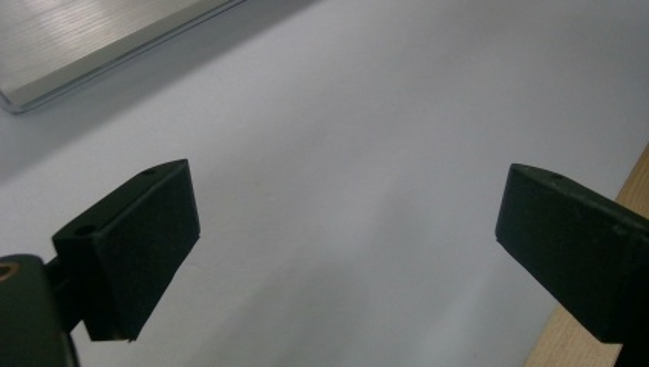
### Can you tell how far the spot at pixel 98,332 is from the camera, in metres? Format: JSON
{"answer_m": 0.069}

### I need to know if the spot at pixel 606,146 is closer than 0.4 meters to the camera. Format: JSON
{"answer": true}

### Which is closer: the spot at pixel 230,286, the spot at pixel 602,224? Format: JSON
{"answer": "spot at pixel 602,224"}

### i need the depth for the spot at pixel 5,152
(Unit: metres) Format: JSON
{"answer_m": 0.174}

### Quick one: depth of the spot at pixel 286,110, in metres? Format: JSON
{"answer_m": 0.192}

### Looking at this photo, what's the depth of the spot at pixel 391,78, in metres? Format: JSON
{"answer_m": 0.208}

